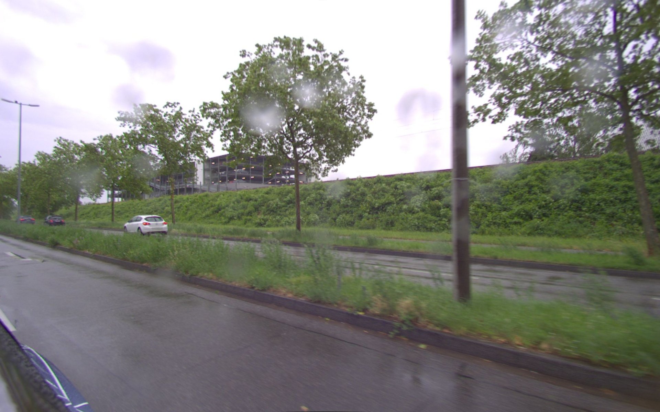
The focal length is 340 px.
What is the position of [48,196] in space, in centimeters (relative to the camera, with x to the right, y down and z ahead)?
(-4757, -134, 5899)

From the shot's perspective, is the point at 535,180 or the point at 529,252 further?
the point at 535,180

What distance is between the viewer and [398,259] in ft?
42.0

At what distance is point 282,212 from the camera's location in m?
41.2

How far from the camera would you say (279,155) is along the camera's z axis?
2131cm

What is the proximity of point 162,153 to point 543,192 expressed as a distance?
2979 centimetres

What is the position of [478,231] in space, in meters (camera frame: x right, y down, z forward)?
(10.39, 1.74, 23.22)

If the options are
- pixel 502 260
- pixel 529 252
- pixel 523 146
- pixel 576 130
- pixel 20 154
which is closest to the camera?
pixel 502 260

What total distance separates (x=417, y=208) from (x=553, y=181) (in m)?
9.69

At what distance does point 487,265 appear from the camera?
10.8m

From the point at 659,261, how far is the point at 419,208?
19453 mm

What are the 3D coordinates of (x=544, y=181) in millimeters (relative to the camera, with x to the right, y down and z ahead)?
(16149, -1644, 25221)

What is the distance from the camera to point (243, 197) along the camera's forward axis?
5121cm

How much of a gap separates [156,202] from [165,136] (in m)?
52.5

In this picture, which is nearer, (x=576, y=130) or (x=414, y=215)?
(x=576, y=130)

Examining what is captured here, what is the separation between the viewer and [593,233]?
19.0 m

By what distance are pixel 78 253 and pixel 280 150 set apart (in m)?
10.9

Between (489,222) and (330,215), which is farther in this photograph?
(330,215)

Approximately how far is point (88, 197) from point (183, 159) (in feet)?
98.0

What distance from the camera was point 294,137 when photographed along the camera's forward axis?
19787 mm

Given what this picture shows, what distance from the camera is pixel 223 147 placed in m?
19.0

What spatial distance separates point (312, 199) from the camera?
3860cm

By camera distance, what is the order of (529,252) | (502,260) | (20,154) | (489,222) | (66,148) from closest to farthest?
(502,260), (529,252), (489,222), (20,154), (66,148)
